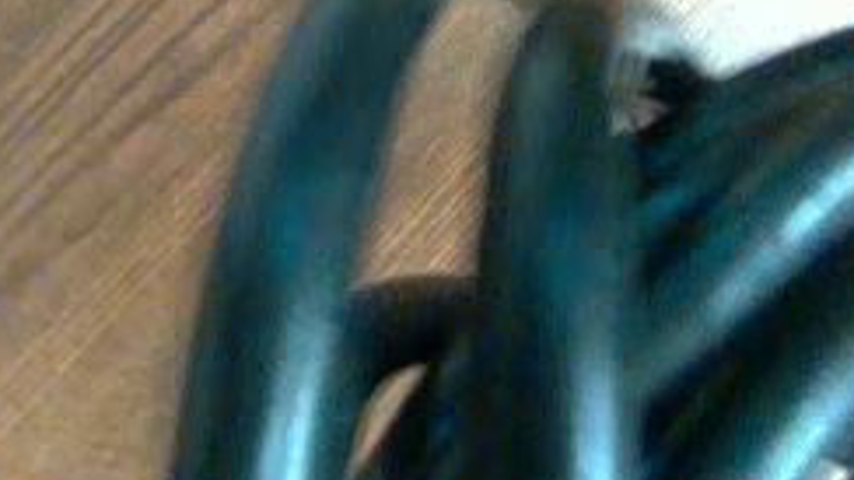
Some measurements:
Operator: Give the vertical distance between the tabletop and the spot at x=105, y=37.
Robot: 0.0 inches
